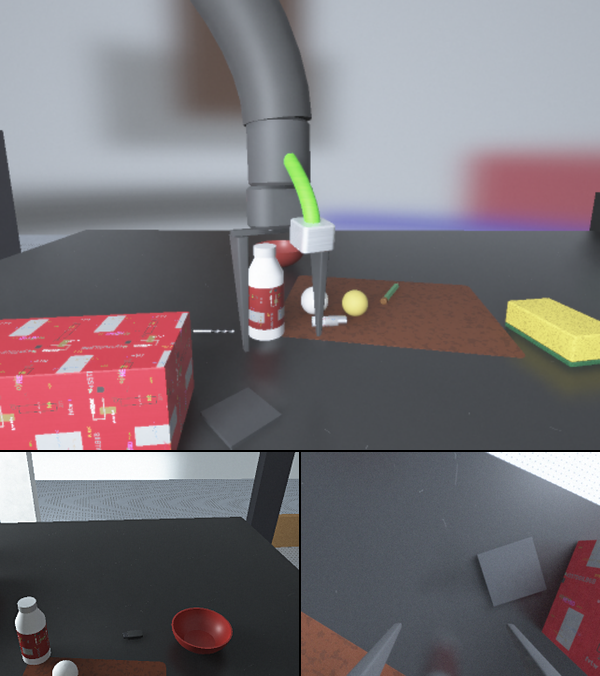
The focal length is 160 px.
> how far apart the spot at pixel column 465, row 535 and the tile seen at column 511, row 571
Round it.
~2 inches
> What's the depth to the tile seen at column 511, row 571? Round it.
~6 inches
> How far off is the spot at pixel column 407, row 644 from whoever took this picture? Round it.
~7 inches
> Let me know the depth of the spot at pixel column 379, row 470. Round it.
~6 inches
